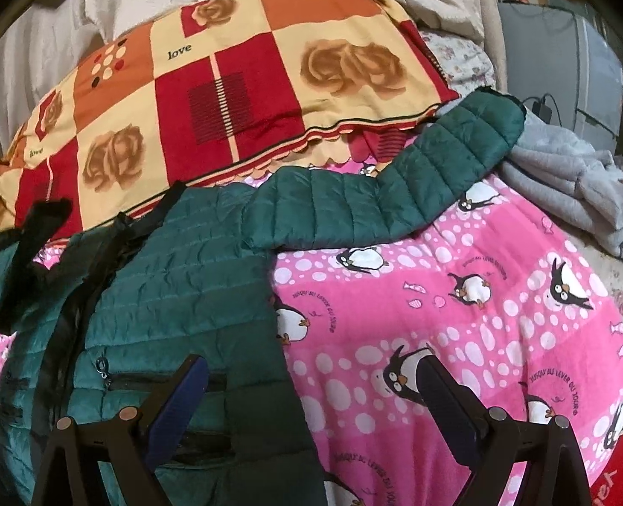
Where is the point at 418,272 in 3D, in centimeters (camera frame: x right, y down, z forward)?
(10.7, 1.8, 24.8)

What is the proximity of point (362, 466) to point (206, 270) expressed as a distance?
0.718 ft

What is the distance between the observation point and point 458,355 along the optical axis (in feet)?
0.56

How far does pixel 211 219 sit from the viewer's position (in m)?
0.35

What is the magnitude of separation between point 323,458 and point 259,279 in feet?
0.52

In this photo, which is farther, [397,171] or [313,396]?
[397,171]

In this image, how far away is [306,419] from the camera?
0.15 metres

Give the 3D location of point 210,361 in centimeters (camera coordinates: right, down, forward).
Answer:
(-7.1, 7.5, 16.4)

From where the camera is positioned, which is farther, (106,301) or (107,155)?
(107,155)

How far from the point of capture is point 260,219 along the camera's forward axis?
0.29 m

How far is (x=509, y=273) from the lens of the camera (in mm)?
189

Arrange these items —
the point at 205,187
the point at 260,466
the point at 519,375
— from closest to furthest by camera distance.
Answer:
the point at 260,466, the point at 519,375, the point at 205,187

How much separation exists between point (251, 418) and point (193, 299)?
12.0 centimetres

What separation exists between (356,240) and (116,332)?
0.26m

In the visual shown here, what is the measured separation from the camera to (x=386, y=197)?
333 mm

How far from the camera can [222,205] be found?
0.38 meters

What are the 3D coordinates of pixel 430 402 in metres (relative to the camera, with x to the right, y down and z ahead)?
(0.048, 0.058, 0.085)

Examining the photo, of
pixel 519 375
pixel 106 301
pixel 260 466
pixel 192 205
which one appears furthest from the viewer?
pixel 192 205

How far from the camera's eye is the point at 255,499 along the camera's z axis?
0.09 meters

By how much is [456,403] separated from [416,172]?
30.6cm

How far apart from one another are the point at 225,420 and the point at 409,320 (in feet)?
0.52

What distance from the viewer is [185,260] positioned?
0.885 feet

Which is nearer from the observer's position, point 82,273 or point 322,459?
point 322,459
